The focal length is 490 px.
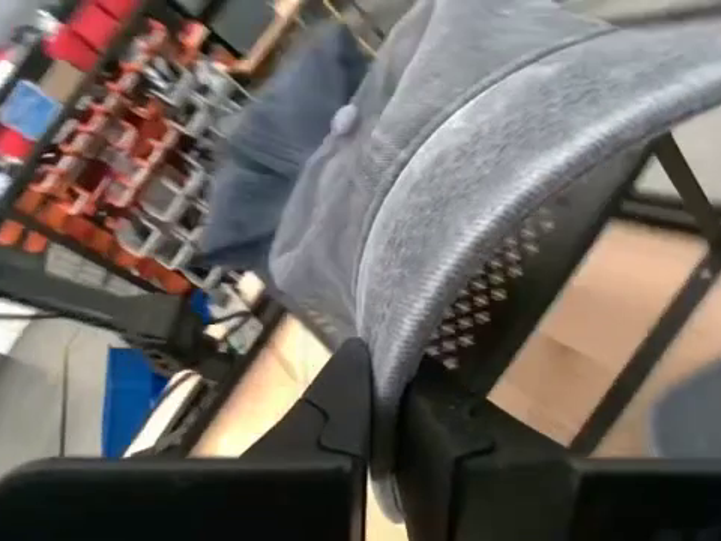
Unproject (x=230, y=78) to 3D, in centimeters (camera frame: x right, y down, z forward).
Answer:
(-57.4, -84.1, 209.1)

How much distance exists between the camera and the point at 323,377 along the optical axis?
8.2cm

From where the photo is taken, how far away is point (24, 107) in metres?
1.756

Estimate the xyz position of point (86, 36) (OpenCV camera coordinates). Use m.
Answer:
(-1.057, -0.900, 1.784)

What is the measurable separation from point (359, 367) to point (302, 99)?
0.293 meters

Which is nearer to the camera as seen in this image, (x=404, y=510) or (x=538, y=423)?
(x=404, y=510)

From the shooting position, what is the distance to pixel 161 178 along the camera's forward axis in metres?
2.097

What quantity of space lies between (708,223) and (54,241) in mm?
2666

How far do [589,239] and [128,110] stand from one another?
6.976 ft

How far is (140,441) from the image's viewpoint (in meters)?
0.764

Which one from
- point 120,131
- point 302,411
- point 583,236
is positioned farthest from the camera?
point 120,131

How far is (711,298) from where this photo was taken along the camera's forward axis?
0.335 metres

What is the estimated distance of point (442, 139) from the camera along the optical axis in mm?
106

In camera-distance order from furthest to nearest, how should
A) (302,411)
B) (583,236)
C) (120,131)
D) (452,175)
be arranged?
(120,131) > (583,236) > (452,175) > (302,411)

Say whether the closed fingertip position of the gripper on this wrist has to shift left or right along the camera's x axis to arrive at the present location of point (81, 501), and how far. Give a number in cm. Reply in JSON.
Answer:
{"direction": "left", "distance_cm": 2.3}

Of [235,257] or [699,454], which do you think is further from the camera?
[235,257]

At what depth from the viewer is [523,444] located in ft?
0.203

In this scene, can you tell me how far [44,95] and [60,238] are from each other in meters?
0.795

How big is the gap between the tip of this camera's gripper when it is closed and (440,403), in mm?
37

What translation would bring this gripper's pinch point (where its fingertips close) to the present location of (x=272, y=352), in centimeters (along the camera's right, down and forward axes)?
(-12.3, 9.2, 54.4)

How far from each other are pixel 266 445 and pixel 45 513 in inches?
1.14

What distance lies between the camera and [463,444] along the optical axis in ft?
0.202

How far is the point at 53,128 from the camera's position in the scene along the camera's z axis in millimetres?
1831

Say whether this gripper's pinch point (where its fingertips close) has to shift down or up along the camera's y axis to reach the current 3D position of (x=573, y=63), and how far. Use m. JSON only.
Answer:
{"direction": "up", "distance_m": 0.059}

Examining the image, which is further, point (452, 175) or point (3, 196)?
point (3, 196)

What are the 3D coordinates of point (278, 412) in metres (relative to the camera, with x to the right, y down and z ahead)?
(-0.100, 0.172, 0.579)

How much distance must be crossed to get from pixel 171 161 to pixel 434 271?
224.5 cm
